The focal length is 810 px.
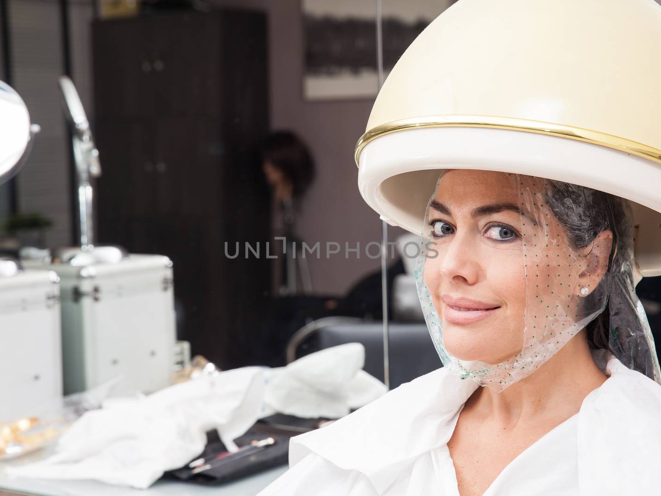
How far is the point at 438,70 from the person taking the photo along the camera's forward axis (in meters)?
0.95

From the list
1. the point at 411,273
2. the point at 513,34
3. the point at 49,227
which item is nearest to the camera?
the point at 513,34

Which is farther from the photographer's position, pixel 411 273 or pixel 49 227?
pixel 49 227

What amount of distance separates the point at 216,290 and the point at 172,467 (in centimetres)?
49

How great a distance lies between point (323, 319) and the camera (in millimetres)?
1957

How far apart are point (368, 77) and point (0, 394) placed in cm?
119

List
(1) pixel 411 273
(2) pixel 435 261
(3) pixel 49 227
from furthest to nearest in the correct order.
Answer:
(3) pixel 49 227 → (1) pixel 411 273 → (2) pixel 435 261

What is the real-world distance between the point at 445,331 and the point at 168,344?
1193 mm

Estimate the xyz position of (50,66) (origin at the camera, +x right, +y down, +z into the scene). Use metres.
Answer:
(-0.75, -0.49, 2.18)

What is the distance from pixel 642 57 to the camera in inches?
35.6

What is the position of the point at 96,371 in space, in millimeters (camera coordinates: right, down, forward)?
(-607, 320, 2101)

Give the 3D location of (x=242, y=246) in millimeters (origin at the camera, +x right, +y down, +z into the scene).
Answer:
(-215, -5, 1972)

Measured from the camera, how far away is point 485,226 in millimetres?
1057

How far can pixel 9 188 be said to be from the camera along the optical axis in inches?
86.8

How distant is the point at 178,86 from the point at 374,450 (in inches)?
46.1

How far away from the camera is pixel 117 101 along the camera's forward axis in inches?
82.2

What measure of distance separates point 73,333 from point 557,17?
158 centimetres

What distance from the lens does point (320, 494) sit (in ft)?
4.02

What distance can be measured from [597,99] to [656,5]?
0.70 ft

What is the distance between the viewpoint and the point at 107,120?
6.89 feet

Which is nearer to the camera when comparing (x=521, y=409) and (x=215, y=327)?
(x=521, y=409)

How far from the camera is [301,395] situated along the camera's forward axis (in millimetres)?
1935

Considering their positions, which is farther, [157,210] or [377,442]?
[157,210]
